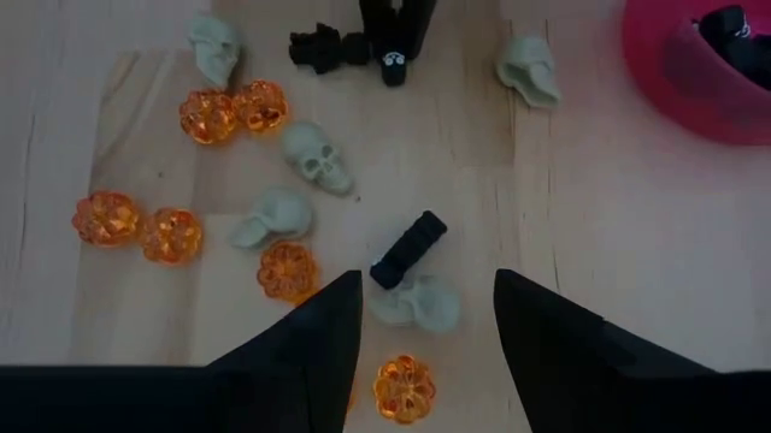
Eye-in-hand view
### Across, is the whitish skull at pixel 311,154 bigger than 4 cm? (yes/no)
no

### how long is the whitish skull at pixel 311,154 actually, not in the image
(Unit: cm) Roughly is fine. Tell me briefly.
4 cm or so.

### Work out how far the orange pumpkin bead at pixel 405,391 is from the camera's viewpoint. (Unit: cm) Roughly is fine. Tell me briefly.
Around 14 cm.

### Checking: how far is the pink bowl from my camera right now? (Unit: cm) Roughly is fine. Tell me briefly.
15 cm from the camera.

